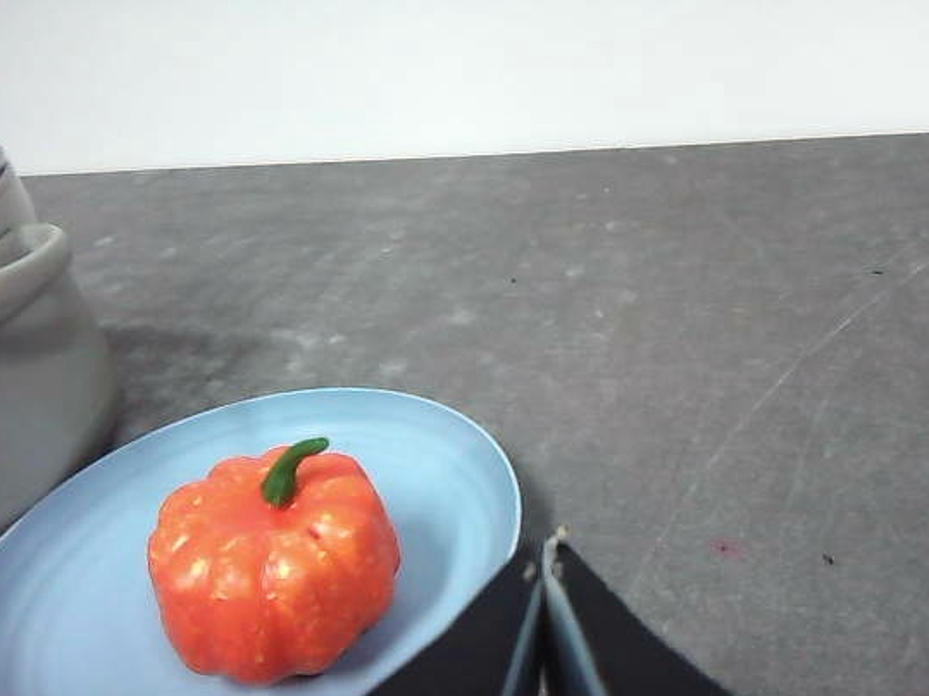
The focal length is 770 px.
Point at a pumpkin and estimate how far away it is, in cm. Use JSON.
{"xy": [274, 565], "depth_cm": 23.0}
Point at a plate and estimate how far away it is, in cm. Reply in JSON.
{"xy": [436, 467], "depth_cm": 33.8}
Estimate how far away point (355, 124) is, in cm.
76.6
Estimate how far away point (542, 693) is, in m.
0.130
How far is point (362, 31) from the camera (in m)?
0.715
